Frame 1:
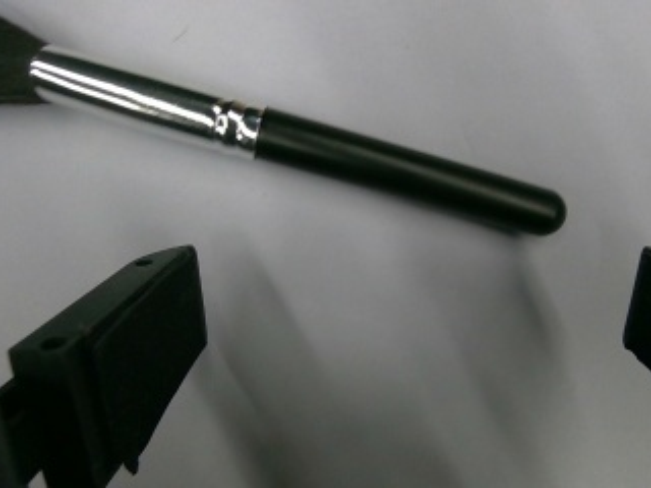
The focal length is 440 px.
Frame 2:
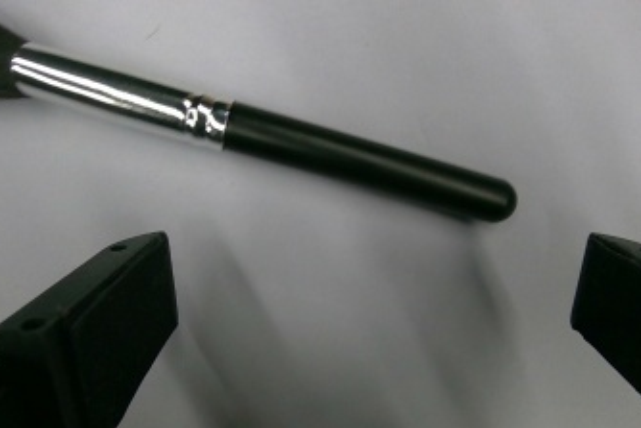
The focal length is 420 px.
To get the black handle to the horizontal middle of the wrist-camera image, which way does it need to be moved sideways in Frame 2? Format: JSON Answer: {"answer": "left"}
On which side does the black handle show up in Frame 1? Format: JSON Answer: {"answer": "right"}
